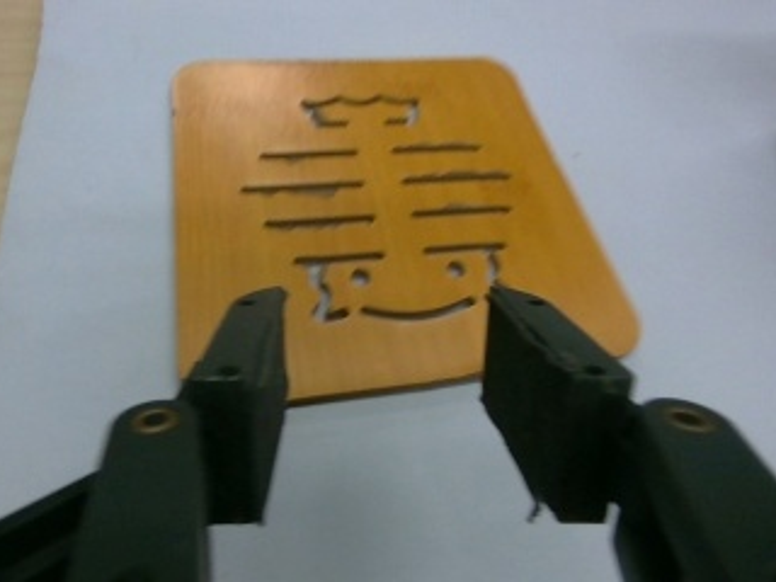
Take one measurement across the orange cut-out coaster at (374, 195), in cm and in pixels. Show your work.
Physical span ≈ 14.0 cm
Edges: (178, 233), (588, 225)
Apparent span = √((588 − 178)² + (233 − 225)²) = 410 px
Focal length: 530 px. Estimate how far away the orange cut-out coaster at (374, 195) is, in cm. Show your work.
Distance from the camera = focal length × physical span / apparent span = 530 × 14.0 / 410 = 18.1 cm
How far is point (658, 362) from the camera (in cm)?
16.3
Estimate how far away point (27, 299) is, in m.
0.150
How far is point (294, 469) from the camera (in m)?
0.134
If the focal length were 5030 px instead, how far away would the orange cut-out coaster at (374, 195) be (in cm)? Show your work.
Distance from the camera = focal length × physical span / apparent span = 5030 × 14.0 / 410 = 171.8 cm
